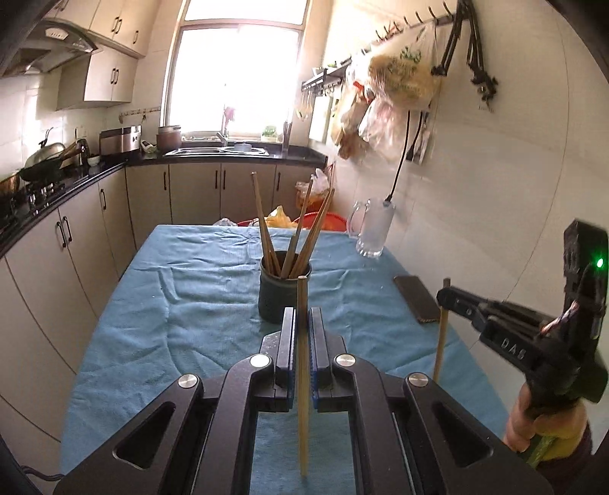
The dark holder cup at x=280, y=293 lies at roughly 345 mm from the camera.
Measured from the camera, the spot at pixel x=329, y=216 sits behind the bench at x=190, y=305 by 745 mm.
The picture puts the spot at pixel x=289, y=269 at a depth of 388 mm.
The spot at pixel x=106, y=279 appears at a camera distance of 1056 mm.
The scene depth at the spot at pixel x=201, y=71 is 1437 mm.
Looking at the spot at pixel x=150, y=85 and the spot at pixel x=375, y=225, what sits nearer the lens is the spot at pixel x=375, y=225.
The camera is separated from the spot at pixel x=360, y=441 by 45 mm.
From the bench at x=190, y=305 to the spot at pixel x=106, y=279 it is 1216 mm.
